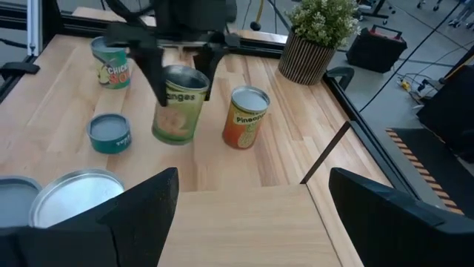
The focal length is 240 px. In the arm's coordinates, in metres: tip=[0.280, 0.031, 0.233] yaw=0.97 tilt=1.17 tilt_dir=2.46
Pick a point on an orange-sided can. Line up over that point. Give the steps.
Orange-sided can: pixel (250, 99)
Going straight down, the gripper lands: below the picture
Gap right in the picture ≈ 0.045 m
Gap up in the picture ≈ 0.274 m
Picture right, in the arm's axes = (cos(yaw), sin(yaw)) = (cos(0.97), sin(0.97)) = (0.565, 0.825)
Picture up, in the arm's axes = (-sin(yaw), cos(yaw)) = (-0.825, 0.565)
Move = gap right × picture right + gap up × picture up = 0.045 × (0.565, 0.825) + 0.274 × (-0.825, 0.565) = (-0.201, 0.192) m
New position = tip + move = (0.280, 0.031) + (-0.201, 0.192) = (0.079, 0.223) m
Distance to move = √((-0.201)² + 0.192²) = 0.278 m
Lined up to begin with (within 0.02 m)? 0.278 ≥ 0.02, so no
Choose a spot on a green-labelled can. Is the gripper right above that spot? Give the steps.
Green-labelled can: pixel (109, 134)
Going straight down, the gripper lands: below the picture
Gap right in the picture ≈ -0.177 m
Gap up in the picture ≈ 0.216 m
Picture right, in the arm's axes = (cos(yaw), sin(yaw)) = (cos(0.97), sin(0.97)) = (0.565, 0.825)
Picture up, in the arm's axes = (-sin(yaw), cos(yaw)) = (-0.825, 0.565)
Move = gap right × picture right + gap up × picture up = -0.177 × (0.565, 0.825) + 0.216 × (-0.825, 0.565) = (-0.278, -0.024) m
New position = tip + move = (0.280, 0.031) + (-0.278, -0.024) = (0.002, 0.007) m
Distance to move = √((-0.278)² + (-0.024)²) = 0.279 m
Lined up (within 0.02 m)? 0.279 ≥ 0.02, so no
